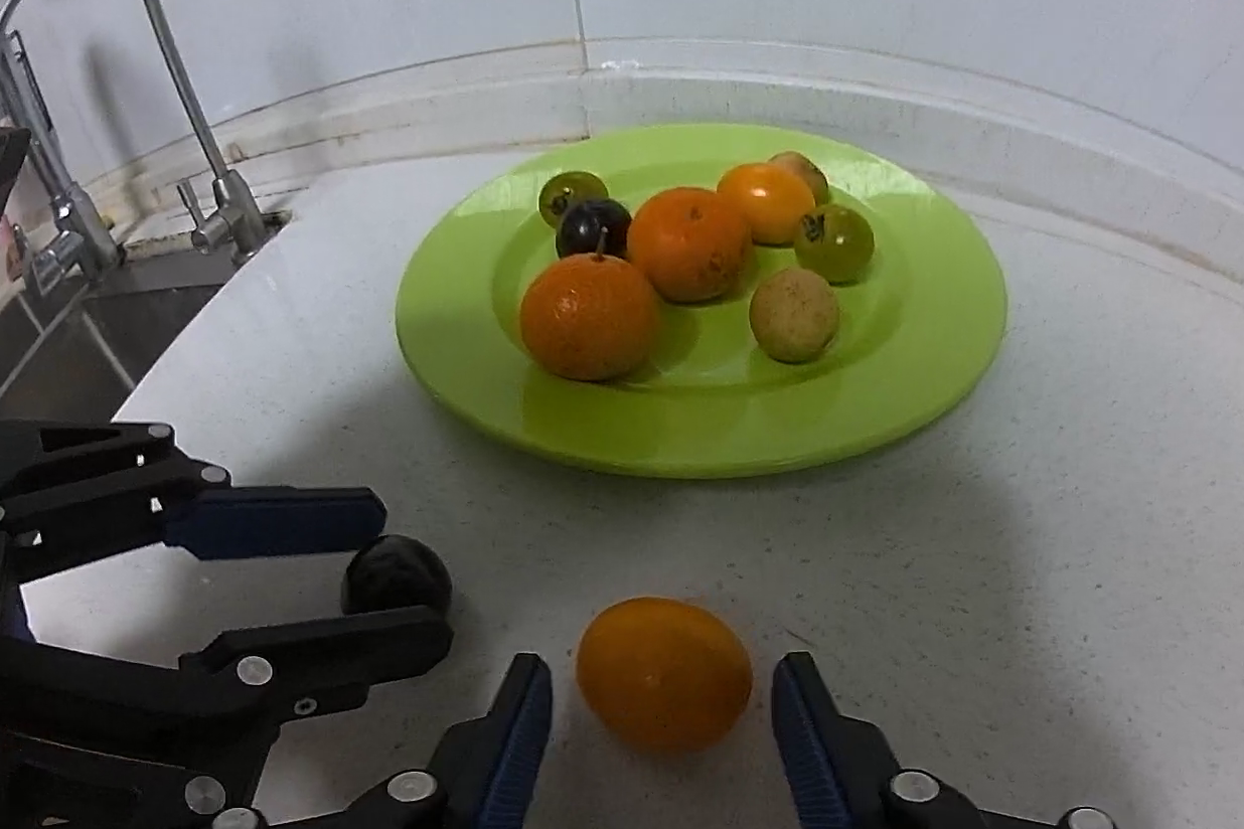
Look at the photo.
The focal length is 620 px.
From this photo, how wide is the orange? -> around 3.5 cm
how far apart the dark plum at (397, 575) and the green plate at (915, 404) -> around 13.8 cm
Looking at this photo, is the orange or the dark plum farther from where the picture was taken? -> the dark plum
